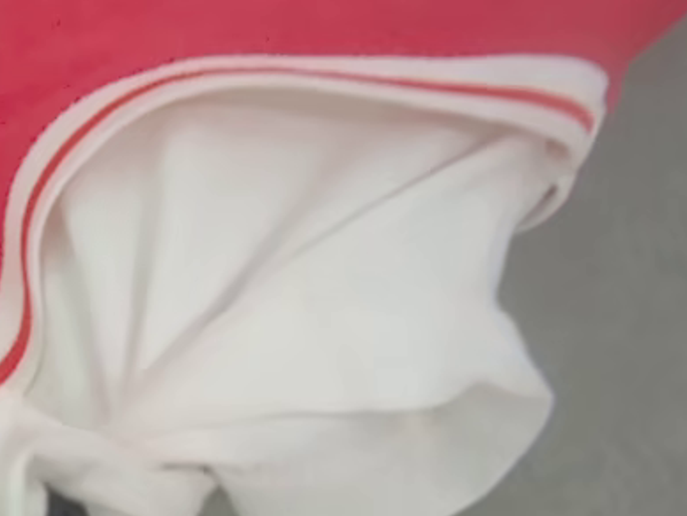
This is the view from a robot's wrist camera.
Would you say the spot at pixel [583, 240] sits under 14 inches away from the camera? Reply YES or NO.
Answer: YES
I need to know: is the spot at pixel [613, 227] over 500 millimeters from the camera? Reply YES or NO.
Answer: NO
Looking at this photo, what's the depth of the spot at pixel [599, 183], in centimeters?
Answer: Approximately 23.5 centimeters
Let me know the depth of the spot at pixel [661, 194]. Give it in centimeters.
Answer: Approximately 23.9 centimeters
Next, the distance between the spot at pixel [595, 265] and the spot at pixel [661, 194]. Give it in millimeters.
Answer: Approximately 26 millimeters
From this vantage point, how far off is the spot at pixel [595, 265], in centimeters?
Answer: Approximately 22.7 centimeters
